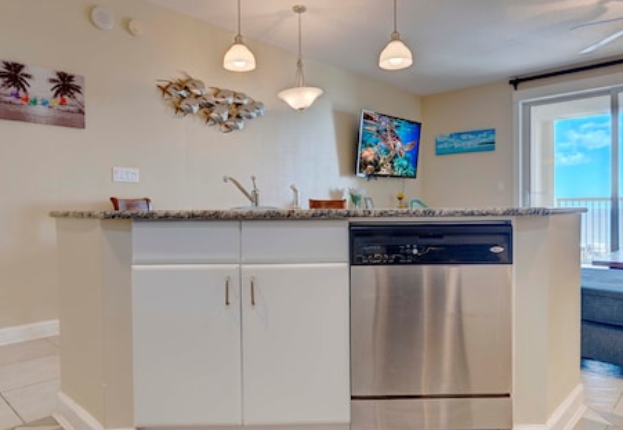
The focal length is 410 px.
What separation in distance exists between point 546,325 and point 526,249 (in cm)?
30

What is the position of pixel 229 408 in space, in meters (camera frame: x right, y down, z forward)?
(-0.29, 0.71, 1.52)

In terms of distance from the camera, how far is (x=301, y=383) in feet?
4.97

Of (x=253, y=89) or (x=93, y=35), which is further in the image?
(x=253, y=89)

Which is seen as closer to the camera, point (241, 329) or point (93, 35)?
point (241, 329)

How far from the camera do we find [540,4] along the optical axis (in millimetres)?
3420

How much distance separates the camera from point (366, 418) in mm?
1528

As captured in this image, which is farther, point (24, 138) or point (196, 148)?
point (196, 148)

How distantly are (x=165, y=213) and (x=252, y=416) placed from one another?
802mm

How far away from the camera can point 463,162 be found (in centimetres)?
601

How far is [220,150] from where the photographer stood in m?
4.00

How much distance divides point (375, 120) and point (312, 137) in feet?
3.41

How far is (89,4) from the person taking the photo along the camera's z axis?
3.21m

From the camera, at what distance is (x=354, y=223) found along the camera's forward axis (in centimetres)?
152

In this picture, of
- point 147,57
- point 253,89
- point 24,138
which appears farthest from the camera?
point 253,89

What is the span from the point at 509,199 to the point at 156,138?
4511 millimetres

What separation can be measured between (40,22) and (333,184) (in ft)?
10.5

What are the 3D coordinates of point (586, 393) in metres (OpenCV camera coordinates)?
(1.38, 0.89, 2.00)

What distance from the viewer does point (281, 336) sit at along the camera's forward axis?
1.51 metres

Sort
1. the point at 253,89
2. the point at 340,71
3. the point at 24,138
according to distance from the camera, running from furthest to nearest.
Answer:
1. the point at 340,71
2. the point at 253,89
3. the point at 24,138

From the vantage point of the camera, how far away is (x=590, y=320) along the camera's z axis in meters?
2.30

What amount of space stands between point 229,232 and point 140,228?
0.31m

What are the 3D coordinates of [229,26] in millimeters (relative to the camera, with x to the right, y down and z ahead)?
(-776, -1808, 3993)
